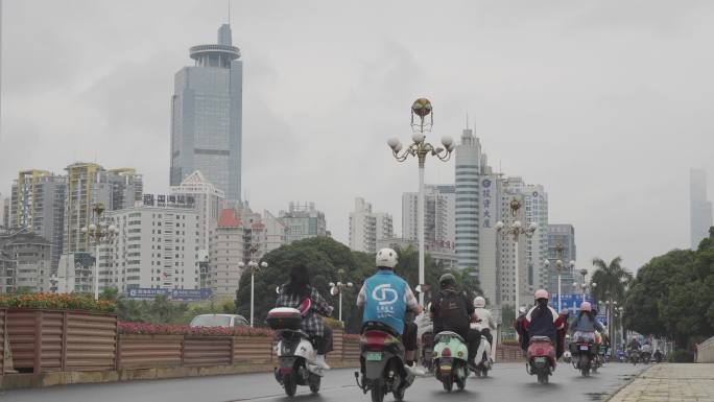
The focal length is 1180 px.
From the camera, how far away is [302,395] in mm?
16438

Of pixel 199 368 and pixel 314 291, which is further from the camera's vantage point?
pixel 199 368

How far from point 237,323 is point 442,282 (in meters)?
15.3

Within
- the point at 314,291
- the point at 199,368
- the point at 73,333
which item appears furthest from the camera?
the point at 199,368

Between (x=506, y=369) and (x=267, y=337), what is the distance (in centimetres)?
664

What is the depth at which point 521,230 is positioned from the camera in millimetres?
49969

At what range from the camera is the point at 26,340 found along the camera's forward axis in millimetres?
18766

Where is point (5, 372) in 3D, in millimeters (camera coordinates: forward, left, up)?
(18031, 5357, -2611)

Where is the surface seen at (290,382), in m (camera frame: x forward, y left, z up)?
(15.70, 0.88, -2.41)

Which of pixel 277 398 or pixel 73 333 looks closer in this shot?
pixel 277 398

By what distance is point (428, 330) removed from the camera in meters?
25.2

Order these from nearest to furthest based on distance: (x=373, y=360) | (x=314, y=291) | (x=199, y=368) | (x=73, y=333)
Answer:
(x=373, y=360) → (x=314, y=291) → (x=73, y=333) → (x=199, y=368)

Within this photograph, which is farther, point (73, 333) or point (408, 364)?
point (73, 333)

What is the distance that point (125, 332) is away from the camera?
22.5m

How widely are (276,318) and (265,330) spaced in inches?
596

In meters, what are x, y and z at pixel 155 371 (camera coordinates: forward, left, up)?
(23.44, 4.00, -3.37)

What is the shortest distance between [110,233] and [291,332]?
44.2 meters

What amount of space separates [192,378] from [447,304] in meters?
7.69

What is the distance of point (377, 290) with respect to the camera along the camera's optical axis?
14.3m

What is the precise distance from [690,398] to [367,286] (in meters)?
4.27

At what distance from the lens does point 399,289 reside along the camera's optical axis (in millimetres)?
14305

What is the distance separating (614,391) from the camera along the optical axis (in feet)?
55.2

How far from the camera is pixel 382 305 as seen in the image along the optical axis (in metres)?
14.1
